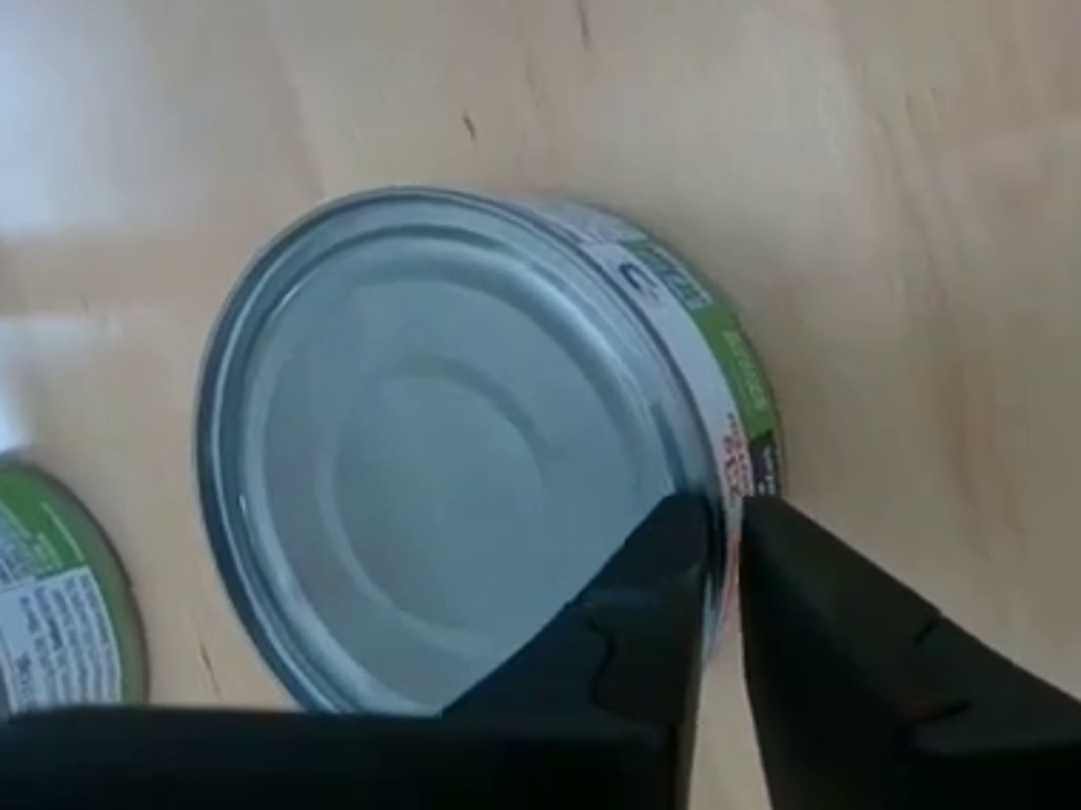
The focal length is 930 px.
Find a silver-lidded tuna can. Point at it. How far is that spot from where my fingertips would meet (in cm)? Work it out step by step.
Where the fingertips would meet: pixel (718, 541), depth ≈ 11.0 cm
Silver-lidded tuna can: pixel (483, 380), depth ≈ 11.4 cm
Ahead = object depth - fingertip depth = 11.4 - 11.0 = 0.4 cm
Right of the fingertips ≈ -2.9 cm
Down from the fingertips ≈ -1.9 cm
Straight-line distance = sqrt(ahead^2 + right^2 + down^2) = sqrt(0.4^2 + (-2.9)^2 + (-1.9)^2) = 3.5 cm
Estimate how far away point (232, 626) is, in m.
0.19
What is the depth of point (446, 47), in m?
0.14
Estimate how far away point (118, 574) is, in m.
0.20
